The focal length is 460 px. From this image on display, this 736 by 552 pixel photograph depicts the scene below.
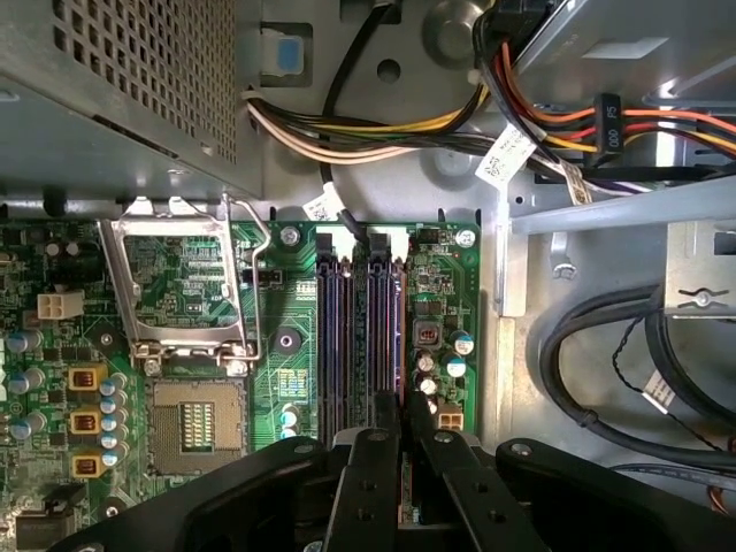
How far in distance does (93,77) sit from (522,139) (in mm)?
130

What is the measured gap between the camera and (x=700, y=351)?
0.205 metres

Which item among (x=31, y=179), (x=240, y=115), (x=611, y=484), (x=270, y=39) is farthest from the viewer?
(x=270, y=39)

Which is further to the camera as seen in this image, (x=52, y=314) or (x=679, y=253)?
(x=52, y=314)

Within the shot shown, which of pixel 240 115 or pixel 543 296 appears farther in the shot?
pixel 543 296

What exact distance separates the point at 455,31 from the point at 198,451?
20.9cm

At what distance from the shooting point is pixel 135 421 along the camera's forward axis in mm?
191

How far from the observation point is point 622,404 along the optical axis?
8.24 inches

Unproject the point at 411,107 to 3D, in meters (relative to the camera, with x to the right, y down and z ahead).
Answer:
(0.018, -0.074, 0.192)

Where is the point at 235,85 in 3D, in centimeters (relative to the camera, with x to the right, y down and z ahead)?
(-4.5, -6.6, 15.2)

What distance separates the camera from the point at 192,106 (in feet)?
0.371

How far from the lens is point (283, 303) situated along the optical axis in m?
0.188

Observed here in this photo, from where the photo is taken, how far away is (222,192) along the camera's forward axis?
0.155 m

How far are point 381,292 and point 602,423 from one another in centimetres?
11.7

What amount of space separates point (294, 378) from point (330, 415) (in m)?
0.021

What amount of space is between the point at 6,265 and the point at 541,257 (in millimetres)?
226

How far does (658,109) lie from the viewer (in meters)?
0.169

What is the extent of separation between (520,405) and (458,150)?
11.8cm

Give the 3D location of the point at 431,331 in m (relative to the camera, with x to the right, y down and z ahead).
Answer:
(0.025, 0.020, 0.184)

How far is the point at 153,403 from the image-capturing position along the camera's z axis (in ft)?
0.619

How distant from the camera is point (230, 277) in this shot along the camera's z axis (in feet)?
0.560

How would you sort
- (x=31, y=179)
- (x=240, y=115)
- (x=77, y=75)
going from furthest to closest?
1. (x=240, y=115)
2. (x=31, y=179)
3. (x=77, y=75)

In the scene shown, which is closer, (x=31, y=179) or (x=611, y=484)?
(x=611, y=484)
